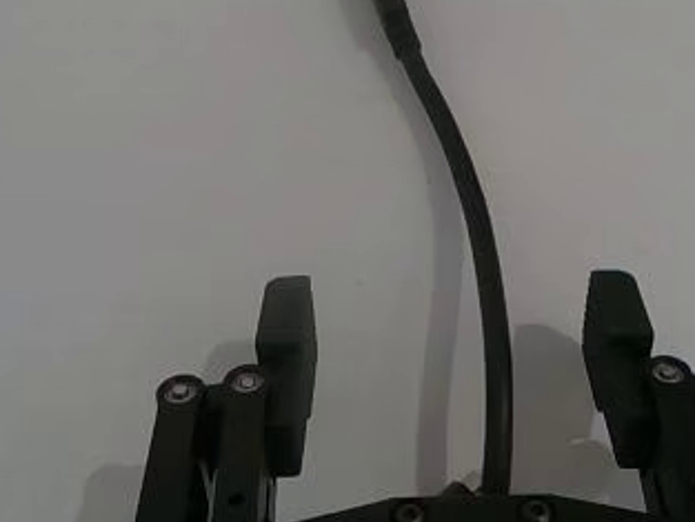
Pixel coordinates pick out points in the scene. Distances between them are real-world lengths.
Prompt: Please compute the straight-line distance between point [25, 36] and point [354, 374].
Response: 0.125 m

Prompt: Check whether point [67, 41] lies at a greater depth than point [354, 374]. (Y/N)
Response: Y

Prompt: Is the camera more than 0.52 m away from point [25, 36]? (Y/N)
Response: N

